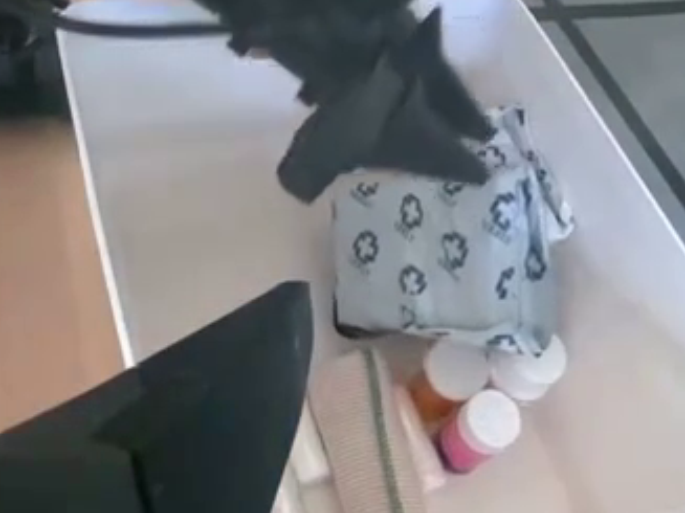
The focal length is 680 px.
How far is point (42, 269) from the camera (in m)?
0.49
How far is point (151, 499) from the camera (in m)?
0.06
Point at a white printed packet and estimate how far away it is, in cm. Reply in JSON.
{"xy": [447, 239], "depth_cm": 45.9}
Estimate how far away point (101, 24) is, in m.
0.35
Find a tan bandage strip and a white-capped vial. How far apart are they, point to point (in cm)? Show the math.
Tan bandage strip: pixel (384, 467), depth ≈ 44.8 cm
White-capped vial: pixel (524, 363), depth ≈ 46.5 cm
Difference across the image ≈ 11.5 cm
Depth difference = 46.5 − 44.8 = 1.7 cm
Straight-line distance = √(difference across the image² + depth difference²) = √(11.5² + 1.7²) = 11.6 cm
